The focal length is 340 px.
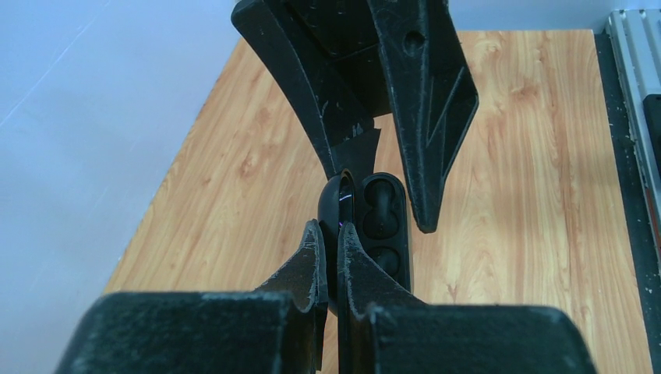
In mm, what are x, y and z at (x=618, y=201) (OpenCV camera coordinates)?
(373, 15, 441)

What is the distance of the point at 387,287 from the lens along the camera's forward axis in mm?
80

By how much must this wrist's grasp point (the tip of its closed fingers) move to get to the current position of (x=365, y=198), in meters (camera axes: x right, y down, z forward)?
(0.014, -0.014, 0.006)

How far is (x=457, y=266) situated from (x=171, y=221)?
1.464 ft

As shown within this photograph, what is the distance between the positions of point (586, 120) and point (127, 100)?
0.704m

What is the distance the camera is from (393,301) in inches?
2.84

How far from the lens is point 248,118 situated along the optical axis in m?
0.639

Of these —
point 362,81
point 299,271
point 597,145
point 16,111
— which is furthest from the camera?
point 597,145

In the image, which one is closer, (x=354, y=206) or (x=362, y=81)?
(x=354, y=206)

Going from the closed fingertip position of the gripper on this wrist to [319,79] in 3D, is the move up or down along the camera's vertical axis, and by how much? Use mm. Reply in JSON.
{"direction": "up", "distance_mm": 70}

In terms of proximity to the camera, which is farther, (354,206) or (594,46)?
(594,46)

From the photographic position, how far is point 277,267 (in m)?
0.480

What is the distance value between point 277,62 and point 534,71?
57.6 cm

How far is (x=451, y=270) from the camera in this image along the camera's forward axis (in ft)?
1.429

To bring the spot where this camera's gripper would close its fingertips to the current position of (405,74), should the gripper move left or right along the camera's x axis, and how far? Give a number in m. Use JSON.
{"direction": "right", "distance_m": 0.028}

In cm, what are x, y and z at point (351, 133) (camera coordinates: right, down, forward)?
(0.8, -3.0, 17.9)

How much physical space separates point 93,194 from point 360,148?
468 mm

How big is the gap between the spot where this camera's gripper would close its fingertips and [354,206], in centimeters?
1.4

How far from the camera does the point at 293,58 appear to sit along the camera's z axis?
15.2 cm

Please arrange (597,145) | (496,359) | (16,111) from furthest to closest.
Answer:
(597,145) > (16,111) > (496,359)

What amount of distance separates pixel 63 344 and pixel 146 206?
0.732 feet

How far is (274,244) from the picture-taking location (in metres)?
0.499

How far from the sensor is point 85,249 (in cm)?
47.5

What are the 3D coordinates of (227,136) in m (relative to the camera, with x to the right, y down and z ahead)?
(-0.203, -0.100, 0.625)

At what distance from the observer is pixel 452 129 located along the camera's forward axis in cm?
17.0
